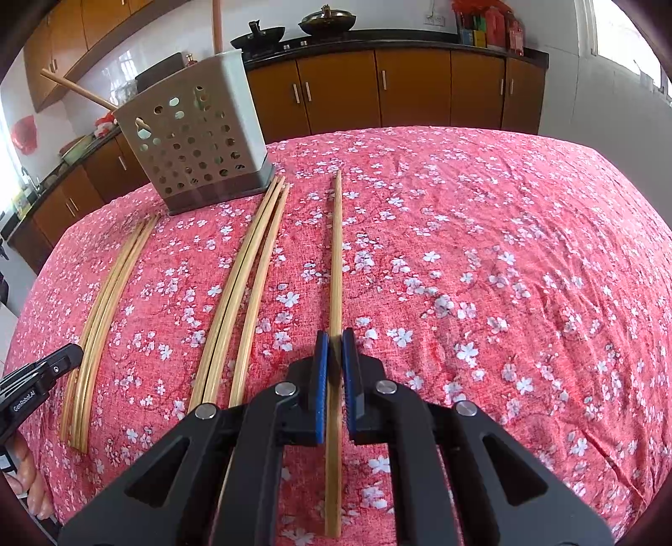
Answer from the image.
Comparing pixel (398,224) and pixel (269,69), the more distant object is pixel (269,69).
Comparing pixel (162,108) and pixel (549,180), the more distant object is pixel (549,180).
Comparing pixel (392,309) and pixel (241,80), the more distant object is pixel (241,80).
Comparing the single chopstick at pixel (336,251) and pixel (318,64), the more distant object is pixel (318,64).
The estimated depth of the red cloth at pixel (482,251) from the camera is 0.152 m.
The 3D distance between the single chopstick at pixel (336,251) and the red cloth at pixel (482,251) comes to 0.098 m.
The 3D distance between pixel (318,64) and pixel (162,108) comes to 1.135 m.
